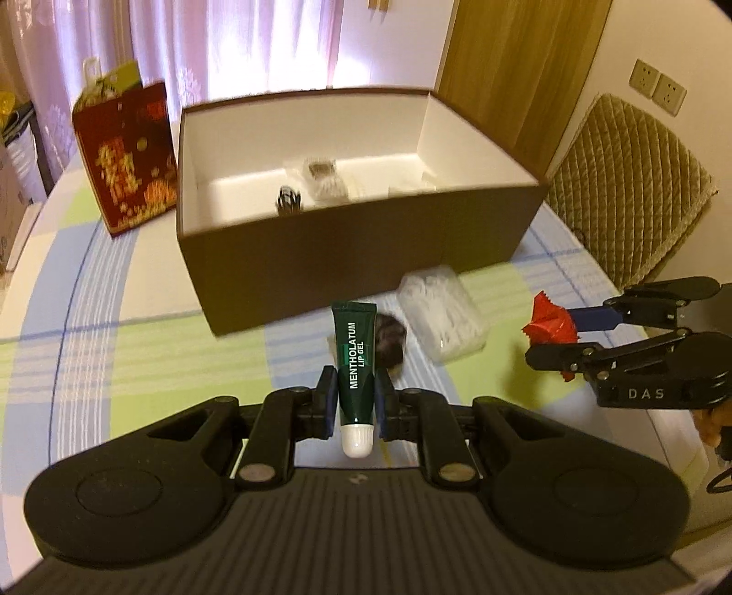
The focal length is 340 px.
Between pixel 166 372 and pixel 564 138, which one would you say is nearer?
pixel 166 372

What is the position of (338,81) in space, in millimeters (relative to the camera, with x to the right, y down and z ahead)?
(-82, -896, 1250)

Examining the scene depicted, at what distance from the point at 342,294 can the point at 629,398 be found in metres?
0.234

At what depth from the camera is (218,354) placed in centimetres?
26.6

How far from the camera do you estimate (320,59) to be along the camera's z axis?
1.193 metres

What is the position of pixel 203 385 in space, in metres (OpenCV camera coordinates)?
(-0.123, 0.074, 0.246)

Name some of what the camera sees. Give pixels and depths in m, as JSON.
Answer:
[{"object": "table", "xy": [137, 348], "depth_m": 0.255}, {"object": "dark green lip gel tube", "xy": [356, 353], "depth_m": 0.146}, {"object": "brown cardboard box", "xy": [348, 247], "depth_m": 0.252}]

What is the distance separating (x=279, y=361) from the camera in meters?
0.270

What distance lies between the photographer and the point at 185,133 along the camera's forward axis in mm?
306

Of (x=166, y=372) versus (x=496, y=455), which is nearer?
(x=496, y=455)

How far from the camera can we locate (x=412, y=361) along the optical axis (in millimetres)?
283

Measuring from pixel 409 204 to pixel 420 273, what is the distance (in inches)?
3.52

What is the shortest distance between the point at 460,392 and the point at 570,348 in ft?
0.377

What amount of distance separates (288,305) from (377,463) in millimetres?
144

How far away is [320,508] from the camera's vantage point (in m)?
0.051

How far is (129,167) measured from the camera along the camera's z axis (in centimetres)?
28.2

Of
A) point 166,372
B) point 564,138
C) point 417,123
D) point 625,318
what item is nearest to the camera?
point 625,318

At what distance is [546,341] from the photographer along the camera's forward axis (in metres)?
0.194
